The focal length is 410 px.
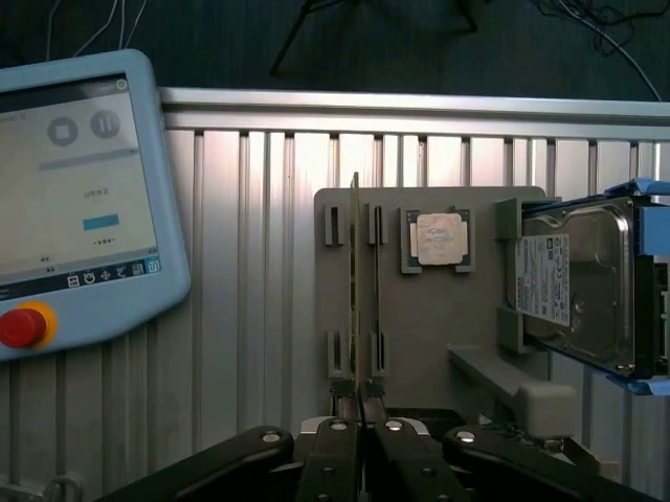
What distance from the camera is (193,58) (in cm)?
117.5

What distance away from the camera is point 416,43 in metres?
1.19

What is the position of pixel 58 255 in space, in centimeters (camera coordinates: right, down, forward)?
(-22.0, 0.0, 32.6)

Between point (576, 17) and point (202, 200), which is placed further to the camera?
point (576, 17)

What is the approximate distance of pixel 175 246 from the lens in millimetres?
328

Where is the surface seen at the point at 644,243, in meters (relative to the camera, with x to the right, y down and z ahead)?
(0.163, -0.007, 0.214)

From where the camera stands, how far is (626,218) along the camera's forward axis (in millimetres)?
223

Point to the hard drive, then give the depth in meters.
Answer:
(576, 288), 0.262 meters

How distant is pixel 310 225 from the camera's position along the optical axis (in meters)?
0.36

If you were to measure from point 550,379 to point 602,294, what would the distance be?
0.17 meters

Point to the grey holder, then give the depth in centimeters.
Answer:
(440, 335), 36.3 centimeters

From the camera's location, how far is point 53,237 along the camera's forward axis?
327 millimetres

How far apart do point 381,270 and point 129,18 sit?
4.087 feet

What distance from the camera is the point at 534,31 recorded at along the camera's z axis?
121.0cm

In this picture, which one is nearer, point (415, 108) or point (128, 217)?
point (128, 217)

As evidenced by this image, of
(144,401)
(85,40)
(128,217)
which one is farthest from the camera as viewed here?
(85,40)

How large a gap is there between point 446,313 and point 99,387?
0.31 metres

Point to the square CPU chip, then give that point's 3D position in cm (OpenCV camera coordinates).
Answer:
(439,238), at (8.9, -1.5, 34.9)

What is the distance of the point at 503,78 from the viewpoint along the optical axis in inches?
47.30

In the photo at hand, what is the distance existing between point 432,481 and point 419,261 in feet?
0.91

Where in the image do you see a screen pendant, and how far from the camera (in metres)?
[73, 200], 0.329 metres
